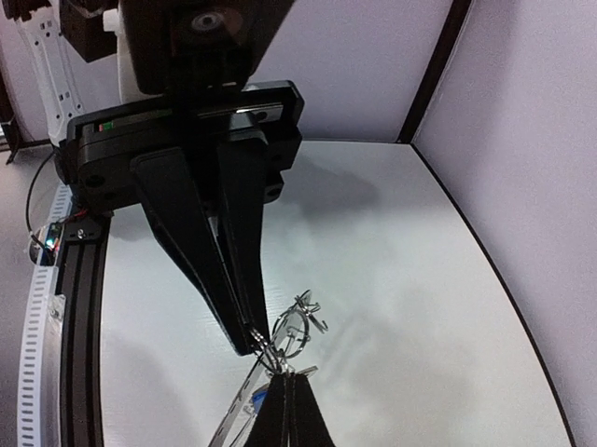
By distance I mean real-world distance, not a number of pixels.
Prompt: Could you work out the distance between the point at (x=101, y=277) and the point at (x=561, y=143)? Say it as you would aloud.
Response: seventy-nine centimetres

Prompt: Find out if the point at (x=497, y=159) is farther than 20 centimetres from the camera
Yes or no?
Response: yes

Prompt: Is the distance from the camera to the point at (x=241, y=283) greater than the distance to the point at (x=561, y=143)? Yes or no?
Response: no

